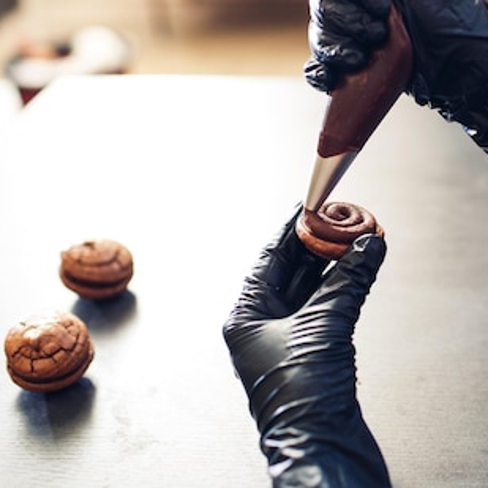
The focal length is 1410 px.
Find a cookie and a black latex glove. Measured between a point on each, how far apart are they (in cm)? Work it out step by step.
Cookie: pixel (48, 351), depth ~ 77.7 cm
Black latex glove: pixel (444, 48), depth ~ 81.0 cm
Offset across the image ~ 27.8 cm
Depth offset = 81.0 - 77.7 = 3.3 cm
Straight-line distance = sqrt(offset across the image**2 + depth offset**2) = sqrt(27.8**2 + 3.3**2) = 28.0 cm
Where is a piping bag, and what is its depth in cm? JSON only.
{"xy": [359, 111], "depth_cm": 76.5}
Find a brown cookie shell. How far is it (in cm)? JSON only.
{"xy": [335, 228], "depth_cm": 78.2}
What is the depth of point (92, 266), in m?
0.856
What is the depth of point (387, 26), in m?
0.759
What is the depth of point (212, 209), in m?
0.983
